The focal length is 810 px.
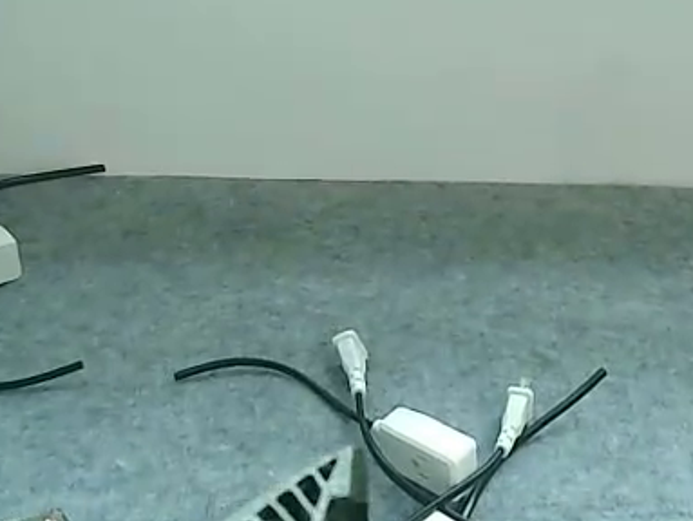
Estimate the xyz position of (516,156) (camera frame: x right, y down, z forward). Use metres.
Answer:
(0.129, -0.079, 0.615)

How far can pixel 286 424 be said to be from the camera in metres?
0.436

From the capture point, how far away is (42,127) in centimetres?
61.3

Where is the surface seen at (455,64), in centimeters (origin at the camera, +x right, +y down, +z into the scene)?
(7.5, -13.6, 56.9)

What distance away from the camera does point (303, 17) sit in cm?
55.2

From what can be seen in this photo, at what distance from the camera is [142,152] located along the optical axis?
2.048ft

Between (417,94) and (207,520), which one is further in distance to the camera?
(417,94)

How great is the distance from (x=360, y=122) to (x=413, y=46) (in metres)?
0.069

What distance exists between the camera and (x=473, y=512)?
1.259 ft

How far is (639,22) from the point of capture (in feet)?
1.788

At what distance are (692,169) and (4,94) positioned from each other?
0.503 meters

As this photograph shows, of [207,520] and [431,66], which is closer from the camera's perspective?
[207,520]

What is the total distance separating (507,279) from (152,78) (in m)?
0.278

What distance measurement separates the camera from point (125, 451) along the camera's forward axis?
424 millimetres

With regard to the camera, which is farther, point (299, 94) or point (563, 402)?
point (299, 94)

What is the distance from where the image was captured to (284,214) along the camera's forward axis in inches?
23.03

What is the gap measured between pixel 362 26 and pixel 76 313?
10.15 inches

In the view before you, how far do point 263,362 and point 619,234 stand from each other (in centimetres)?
27.2

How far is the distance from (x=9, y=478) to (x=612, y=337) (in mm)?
339

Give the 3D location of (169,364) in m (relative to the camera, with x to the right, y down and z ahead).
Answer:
(-0.099, 0.059, 0.471)

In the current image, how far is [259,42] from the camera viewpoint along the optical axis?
1.852 ft
